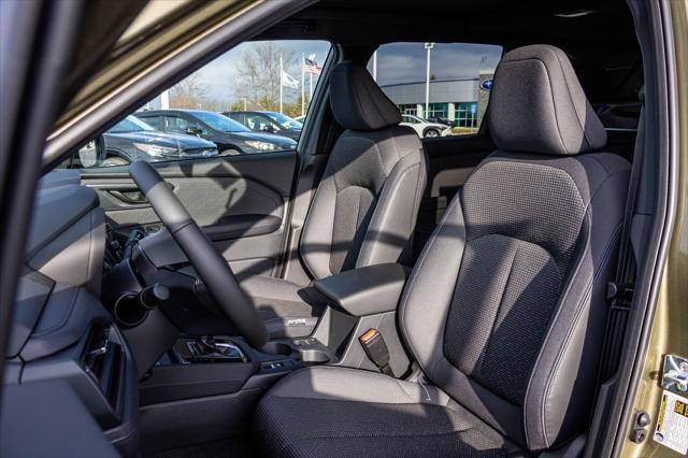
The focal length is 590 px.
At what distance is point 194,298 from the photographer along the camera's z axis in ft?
5.21

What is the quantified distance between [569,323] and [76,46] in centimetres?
119

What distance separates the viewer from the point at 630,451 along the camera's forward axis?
1.22 m

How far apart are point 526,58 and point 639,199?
19.8 inches

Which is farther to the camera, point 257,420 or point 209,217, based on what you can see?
point 209,217

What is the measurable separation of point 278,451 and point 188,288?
1.58ft

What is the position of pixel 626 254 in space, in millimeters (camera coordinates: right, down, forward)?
(648, 58, 1354)

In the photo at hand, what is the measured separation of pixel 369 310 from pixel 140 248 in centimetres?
77

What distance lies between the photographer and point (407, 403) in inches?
68.8

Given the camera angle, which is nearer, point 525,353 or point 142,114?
point 525,353

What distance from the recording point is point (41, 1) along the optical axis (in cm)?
51

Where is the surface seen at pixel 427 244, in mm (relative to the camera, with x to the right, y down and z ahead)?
(268, 50, 1900)

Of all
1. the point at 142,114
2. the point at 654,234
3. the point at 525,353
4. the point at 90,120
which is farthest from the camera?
the point at 142,114

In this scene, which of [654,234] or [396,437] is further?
[396,437]

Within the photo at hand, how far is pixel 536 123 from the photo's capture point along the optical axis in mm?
1557

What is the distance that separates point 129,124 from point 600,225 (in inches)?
79.0

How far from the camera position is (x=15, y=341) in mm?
922

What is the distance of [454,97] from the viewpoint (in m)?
3.37

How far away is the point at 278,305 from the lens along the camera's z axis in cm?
246

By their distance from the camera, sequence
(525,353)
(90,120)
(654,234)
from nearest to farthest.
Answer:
(90,120) < (654,234) < (525,353)

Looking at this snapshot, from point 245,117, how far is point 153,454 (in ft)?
5.51

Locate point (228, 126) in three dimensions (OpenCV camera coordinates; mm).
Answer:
(-569, -506, 2906)

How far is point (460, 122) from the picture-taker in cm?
344
